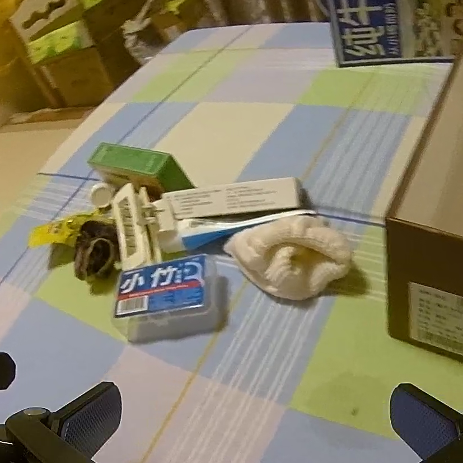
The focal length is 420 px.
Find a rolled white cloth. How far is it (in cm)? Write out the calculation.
Position in the image: (293, 257)
Opposite edges: (278, 219), (303, 299)
Size in the image = √((303 - 278)² + (299 - 219)²) = 84 px
Real size ≈ 6.4 cm
Distance = focal length × real size / size in the image = 420 × 6.4 / 84 = 32.0 cm
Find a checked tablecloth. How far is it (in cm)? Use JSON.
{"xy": [256, 375], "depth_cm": 29.5}
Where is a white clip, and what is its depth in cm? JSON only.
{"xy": [133, 227], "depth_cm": 36.1}
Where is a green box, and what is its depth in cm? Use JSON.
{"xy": [138, 164], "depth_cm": 40.1}
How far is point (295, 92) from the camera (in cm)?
50.5
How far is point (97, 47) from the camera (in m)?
1.09
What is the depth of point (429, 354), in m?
0.27
